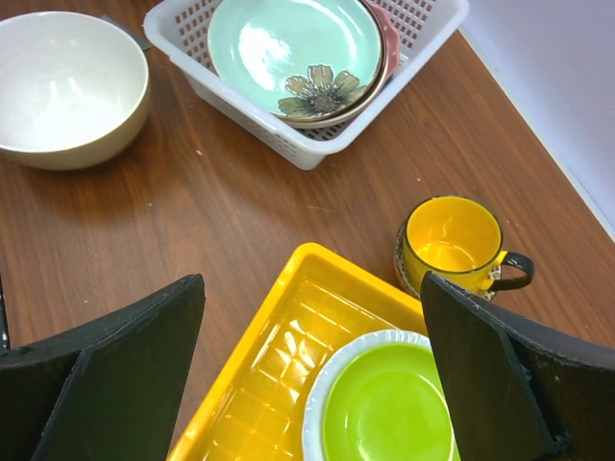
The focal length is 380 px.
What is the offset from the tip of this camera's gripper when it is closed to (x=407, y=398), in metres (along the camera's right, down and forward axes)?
(0.088, 0.133, 0.202)

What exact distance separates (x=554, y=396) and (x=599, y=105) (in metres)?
0.593

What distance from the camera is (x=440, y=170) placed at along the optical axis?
0.507 metres

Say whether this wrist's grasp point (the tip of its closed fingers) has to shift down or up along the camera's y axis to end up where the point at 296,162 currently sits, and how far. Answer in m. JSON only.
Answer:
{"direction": "up", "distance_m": 0.106}

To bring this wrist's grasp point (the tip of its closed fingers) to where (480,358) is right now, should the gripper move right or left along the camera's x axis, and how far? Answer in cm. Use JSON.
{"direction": "right", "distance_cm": 4.4}

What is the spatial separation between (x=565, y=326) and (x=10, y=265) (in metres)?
0.617

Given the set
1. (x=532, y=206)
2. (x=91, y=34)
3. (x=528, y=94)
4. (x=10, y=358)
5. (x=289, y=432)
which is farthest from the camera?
(x=528, y=94)

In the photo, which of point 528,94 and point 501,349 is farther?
point 528,94

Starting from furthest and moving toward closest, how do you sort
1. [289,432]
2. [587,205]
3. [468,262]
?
[587,205] → [468,262] → [289,432]

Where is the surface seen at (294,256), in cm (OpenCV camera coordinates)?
(-2.0, 2.0, 36.1)

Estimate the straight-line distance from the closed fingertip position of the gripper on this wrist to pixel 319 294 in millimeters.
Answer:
267

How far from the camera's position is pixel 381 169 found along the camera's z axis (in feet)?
1.619

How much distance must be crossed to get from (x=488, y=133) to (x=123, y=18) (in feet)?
1.801

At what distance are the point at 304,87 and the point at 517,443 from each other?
0.417 m

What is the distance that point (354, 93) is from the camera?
16.75 inches

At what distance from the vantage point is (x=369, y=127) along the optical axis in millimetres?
518

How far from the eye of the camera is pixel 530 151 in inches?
21.55

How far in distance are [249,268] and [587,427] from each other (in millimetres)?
373

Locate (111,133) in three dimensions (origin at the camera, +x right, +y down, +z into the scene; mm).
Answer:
(-194, -98, 358)

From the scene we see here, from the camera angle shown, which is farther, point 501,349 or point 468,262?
point 468,262

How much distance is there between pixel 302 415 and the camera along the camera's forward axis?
362 mm

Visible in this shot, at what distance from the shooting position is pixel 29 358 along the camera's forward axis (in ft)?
0.218

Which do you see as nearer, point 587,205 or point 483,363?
point 483,363

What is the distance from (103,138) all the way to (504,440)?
389 millimetres

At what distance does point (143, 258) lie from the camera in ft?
1.319

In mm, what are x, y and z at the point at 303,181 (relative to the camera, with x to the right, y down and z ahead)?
(-15, -67, 468)

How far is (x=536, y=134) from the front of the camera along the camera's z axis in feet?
1.869
